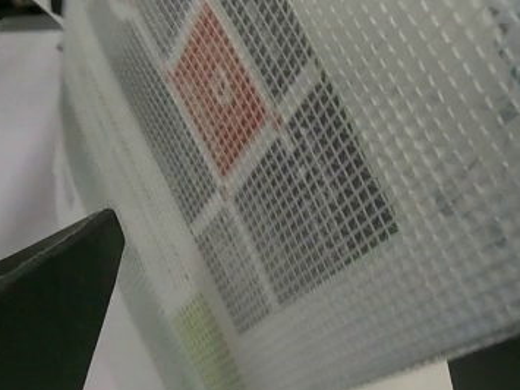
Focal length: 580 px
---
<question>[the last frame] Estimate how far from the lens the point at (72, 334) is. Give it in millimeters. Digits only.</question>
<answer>124</answer>
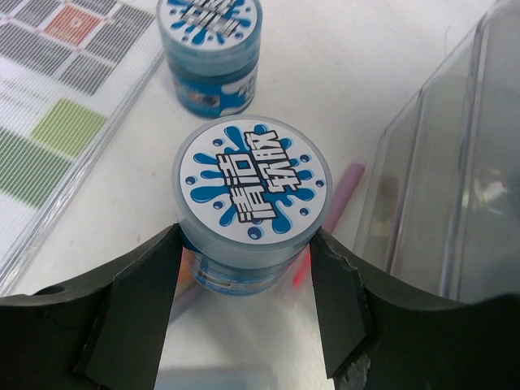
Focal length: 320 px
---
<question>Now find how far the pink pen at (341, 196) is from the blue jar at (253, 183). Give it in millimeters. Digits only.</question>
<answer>127</answer>
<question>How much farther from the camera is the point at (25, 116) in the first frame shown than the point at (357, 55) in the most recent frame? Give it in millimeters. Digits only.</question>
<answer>544</answer>
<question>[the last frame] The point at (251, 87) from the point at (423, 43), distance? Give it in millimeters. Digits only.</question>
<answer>177</answer>
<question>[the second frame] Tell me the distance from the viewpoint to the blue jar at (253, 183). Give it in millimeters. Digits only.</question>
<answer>121</answer>
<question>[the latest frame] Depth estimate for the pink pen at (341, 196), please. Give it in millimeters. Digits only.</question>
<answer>232</answer>
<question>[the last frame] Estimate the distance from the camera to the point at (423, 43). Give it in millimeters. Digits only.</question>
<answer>289</answer>
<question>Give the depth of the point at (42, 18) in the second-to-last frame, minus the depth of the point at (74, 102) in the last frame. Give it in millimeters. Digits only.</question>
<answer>740</answer>
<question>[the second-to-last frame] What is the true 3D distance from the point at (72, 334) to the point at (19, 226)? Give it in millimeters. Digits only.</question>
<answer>608</answer>
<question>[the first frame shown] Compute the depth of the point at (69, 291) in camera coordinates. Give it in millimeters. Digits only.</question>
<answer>121</answer>
